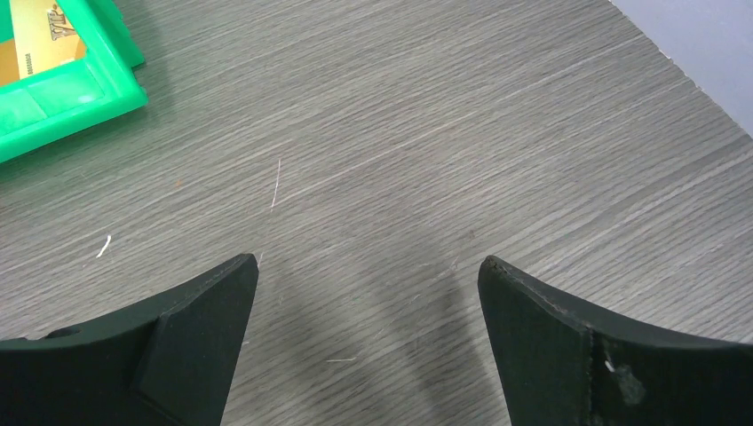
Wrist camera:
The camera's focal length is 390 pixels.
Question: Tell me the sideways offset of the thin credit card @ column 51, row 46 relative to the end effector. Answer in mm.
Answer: 194 mm to the left

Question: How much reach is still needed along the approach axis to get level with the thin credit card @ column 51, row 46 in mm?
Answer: 149 mm

